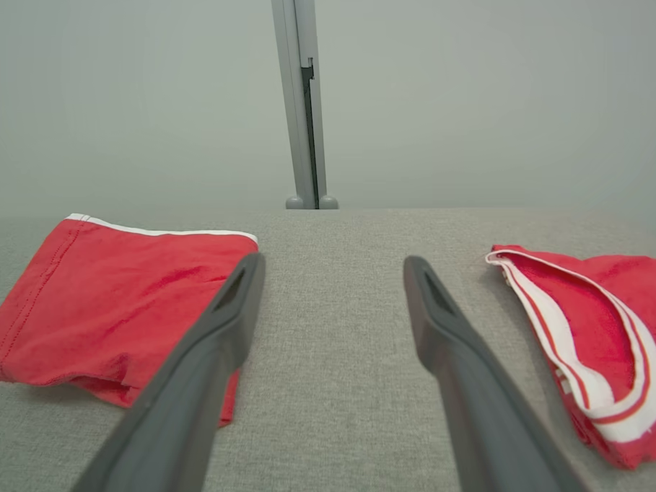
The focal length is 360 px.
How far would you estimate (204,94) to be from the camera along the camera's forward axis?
0.65 metres

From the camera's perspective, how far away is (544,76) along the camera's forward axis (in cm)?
55.9

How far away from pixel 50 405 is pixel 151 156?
2.003 feet

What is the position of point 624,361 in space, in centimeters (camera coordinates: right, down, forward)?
(18.2, 7.1, 20.5)

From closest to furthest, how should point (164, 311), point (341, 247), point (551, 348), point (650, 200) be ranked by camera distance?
point (551, 348), point (164, 311), point (341, 247), point (650, 200)

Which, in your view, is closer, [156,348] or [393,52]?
[156,348]

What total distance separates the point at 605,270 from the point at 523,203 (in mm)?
460

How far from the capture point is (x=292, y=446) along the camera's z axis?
0.19m

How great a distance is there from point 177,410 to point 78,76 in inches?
32.14

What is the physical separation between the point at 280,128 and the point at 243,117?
71 millimetres

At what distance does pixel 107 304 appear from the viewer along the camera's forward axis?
23.9 cm

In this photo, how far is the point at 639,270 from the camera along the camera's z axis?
271 millimetres

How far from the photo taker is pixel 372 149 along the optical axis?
668mm

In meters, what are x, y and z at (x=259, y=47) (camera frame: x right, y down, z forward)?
(-0.115, -0.335, 0.591)

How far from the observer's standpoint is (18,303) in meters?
0.23

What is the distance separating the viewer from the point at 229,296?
0.09 metres

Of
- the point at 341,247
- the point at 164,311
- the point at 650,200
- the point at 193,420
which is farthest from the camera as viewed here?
the point at 650,200

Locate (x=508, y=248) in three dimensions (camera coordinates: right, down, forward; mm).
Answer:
(155, 2, 297)

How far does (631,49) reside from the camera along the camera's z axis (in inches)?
20.41

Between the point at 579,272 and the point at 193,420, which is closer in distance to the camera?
the point at 193,420

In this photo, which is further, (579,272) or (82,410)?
(579,272)

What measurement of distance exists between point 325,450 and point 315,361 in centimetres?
5.8

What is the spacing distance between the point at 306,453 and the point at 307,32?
603mm
